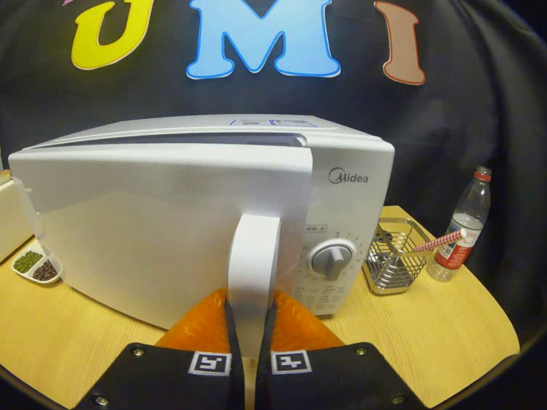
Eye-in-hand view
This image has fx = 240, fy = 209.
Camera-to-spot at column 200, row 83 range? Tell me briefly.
Around 45.4 cm.
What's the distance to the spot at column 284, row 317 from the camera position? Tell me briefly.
10.4 cm from the camera.
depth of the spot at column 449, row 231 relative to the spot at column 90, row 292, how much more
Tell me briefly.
Estimated 8.8 cm.
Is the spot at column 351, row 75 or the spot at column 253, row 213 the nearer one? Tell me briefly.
Looks like the spot at column 253, row 213.
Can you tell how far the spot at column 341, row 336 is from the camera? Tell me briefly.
Approximately 24.3 cm.
